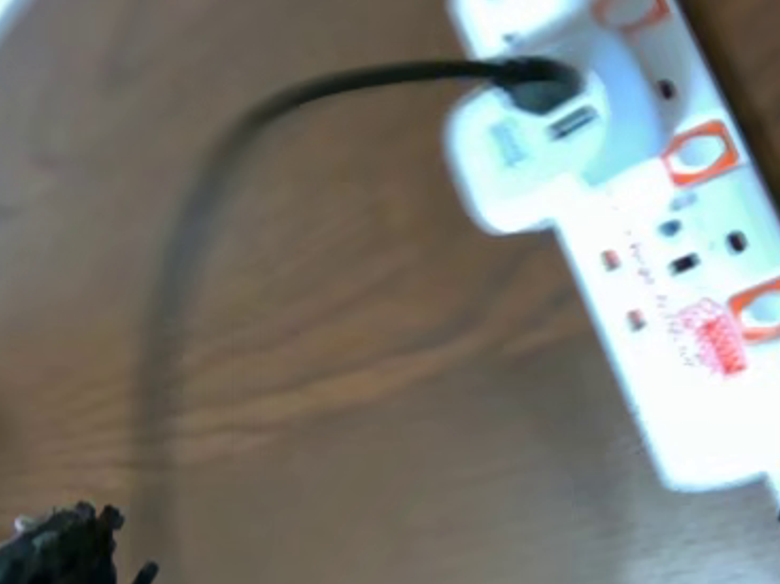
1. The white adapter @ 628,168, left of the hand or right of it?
right
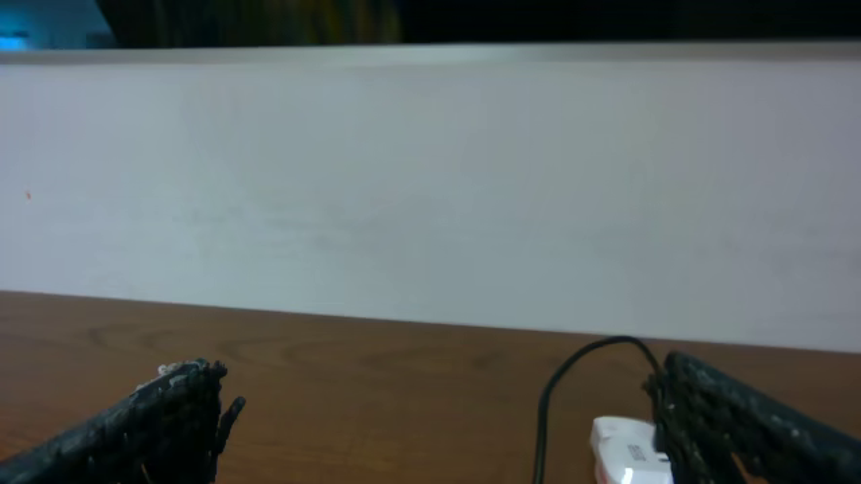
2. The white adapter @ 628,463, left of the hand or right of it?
right
